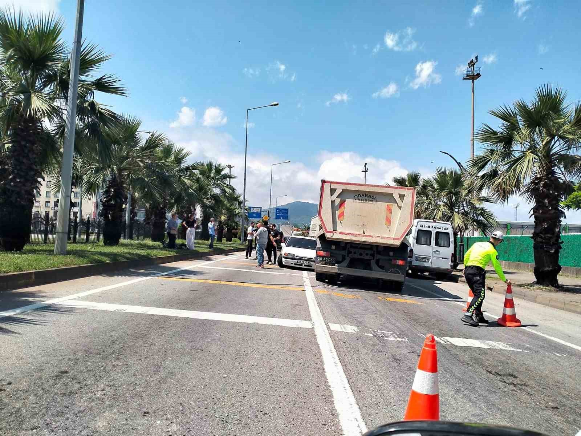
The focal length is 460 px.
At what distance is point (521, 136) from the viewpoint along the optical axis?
1518 centimetres

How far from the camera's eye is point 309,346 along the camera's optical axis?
5.79 meters

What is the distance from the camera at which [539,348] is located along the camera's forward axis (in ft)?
21.9

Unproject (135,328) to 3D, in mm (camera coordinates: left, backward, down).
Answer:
(2048, -6094, 1462)

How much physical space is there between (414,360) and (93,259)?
10.2m

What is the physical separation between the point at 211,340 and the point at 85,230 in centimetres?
2331

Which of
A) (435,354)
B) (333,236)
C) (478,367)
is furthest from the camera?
(333,236)

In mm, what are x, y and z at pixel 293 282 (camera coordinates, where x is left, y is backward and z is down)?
(-101, -13484, 1897)

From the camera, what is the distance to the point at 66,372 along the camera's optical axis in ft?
13.8

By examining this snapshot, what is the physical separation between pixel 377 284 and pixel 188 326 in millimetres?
9768

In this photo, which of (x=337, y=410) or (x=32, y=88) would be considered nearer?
(x=337, y=410)

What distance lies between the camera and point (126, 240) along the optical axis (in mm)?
28516

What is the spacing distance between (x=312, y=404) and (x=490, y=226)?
941 inches

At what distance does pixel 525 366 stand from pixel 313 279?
388 inches

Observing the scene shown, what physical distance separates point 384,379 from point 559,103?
13384mm

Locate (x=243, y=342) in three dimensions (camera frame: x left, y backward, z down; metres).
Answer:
(0.60, -5.80, 1.56)

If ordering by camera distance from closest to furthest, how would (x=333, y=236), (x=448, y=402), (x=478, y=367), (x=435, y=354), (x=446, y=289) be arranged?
(x=435, y=354) → (x=448, y=402) → (x=478, y=367) → (x=333, y=236) → (x=446, y=289)

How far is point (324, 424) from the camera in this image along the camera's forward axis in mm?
3449

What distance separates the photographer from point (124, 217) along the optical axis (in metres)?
37.3

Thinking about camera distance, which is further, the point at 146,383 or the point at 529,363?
the point at 529,363

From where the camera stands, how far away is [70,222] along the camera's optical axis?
24.9 metres

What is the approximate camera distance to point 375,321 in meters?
7.96
